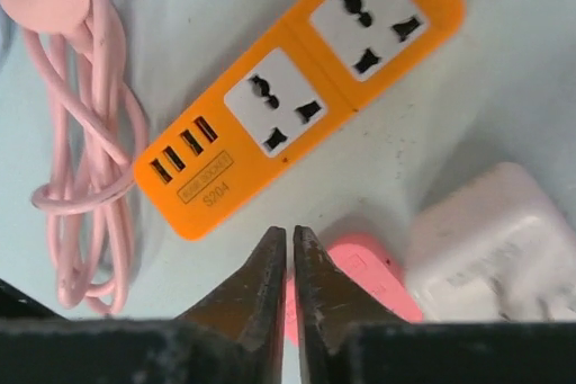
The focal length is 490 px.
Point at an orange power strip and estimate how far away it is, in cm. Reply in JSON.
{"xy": [375, 17], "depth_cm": 18.3}
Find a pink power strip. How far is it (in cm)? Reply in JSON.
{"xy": [358, 253], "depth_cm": 22.3}
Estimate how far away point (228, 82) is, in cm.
20.6
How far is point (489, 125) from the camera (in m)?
0.21
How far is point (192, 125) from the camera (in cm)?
21.5
